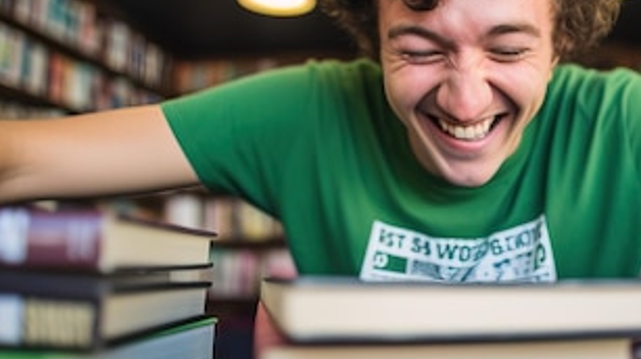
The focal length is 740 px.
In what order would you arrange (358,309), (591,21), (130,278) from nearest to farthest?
(358,309) → (130,278) → (591,21)

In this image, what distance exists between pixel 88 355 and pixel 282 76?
2.47 feet

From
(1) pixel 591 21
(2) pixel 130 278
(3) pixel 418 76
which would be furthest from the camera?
(1) pixel 591 21

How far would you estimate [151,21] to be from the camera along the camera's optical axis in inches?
223

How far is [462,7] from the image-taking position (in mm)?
748

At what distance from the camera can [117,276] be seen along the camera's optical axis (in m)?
0.40

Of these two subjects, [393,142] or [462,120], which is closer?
[462,120]

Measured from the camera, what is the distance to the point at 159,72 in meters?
5.95

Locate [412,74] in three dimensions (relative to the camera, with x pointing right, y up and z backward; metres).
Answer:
(0.10, 0.12, -0.81)

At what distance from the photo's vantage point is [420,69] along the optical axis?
808mm

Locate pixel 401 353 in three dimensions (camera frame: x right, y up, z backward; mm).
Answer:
(39, -82, -349)

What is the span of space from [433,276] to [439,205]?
0.32 feet

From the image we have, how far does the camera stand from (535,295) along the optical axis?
1.14 ft

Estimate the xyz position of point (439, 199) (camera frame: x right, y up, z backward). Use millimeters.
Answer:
(156, -26, -955)

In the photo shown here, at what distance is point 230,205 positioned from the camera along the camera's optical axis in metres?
5.82

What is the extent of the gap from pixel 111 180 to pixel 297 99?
26 centimetres

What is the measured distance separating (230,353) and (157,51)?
4.85 m

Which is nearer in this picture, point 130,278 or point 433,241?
point 130,278

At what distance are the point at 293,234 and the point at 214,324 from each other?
17.4 inches

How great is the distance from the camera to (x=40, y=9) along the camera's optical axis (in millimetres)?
4435

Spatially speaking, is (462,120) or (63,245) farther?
(462,120)

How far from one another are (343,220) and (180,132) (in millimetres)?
243

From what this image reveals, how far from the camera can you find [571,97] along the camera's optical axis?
38.5 inches
